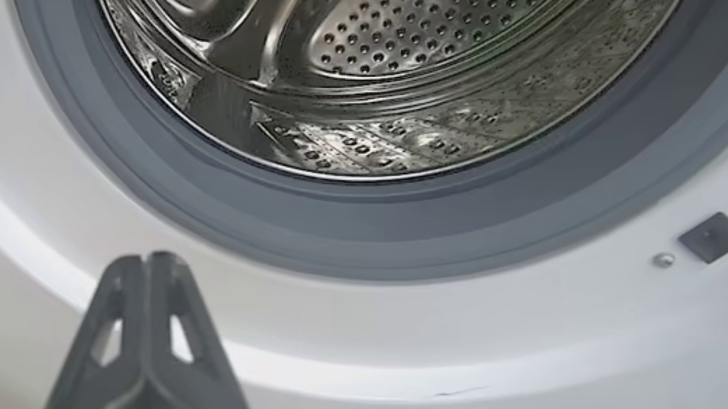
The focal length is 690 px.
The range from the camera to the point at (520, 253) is 15 inches.
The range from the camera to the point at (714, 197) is 15 inches.
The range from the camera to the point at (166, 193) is 14 inches.
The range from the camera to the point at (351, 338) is 17 inches.
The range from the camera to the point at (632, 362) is 16 inches.
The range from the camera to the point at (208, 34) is 28 inches.
